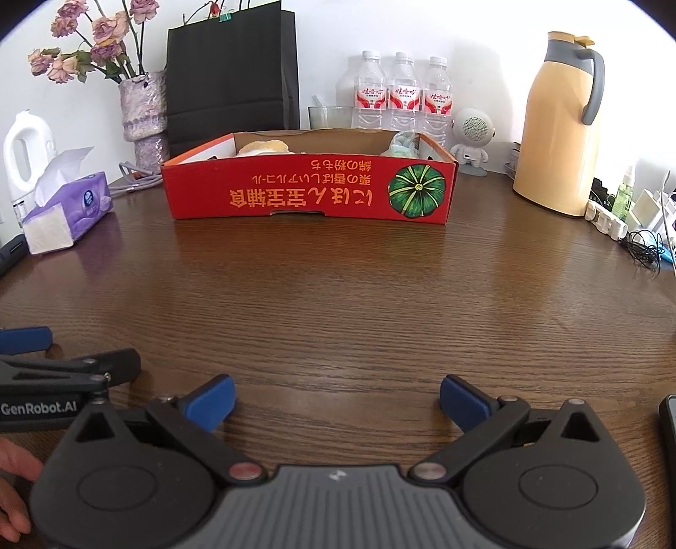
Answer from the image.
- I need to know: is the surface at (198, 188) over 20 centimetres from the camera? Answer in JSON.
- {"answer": true}
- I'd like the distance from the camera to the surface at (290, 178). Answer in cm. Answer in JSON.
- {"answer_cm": 29.9}
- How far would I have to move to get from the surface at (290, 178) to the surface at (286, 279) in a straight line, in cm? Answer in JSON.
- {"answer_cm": 12.6}
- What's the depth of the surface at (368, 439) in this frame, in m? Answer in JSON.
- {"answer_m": 0.136}
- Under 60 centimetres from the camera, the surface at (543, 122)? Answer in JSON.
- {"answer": true}
